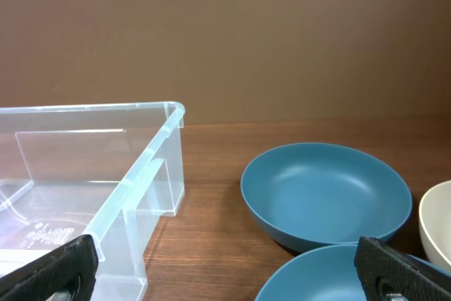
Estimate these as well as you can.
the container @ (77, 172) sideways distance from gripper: left: 26.0 cm
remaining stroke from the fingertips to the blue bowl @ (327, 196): 25.0 cm
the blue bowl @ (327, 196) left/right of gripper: right
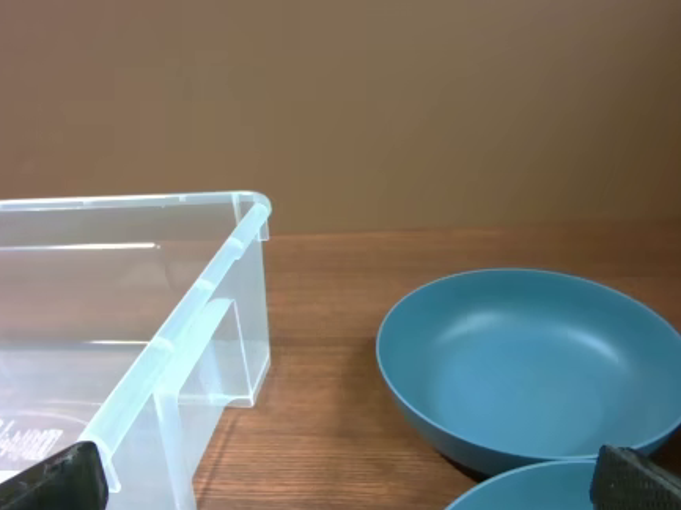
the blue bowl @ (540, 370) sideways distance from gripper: right: 13.3 cm
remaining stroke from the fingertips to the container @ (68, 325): 31.6 cm
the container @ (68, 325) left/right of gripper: left
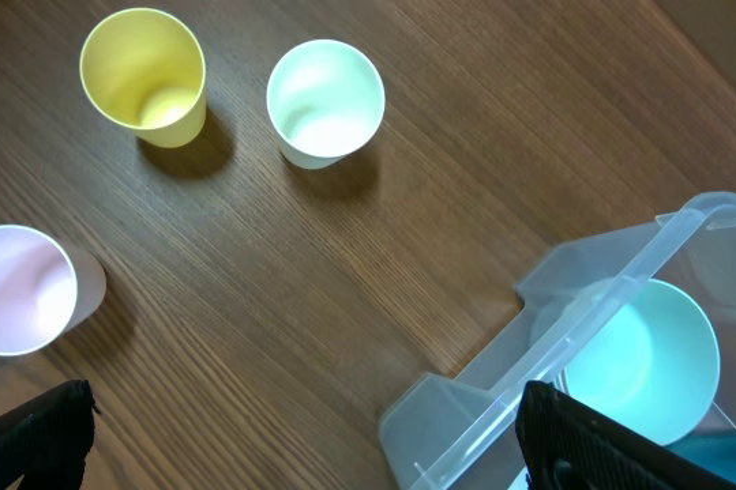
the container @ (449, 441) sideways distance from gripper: right: 7.9 cm
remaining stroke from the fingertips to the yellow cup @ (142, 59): 27.1 cm
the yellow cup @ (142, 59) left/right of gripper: left
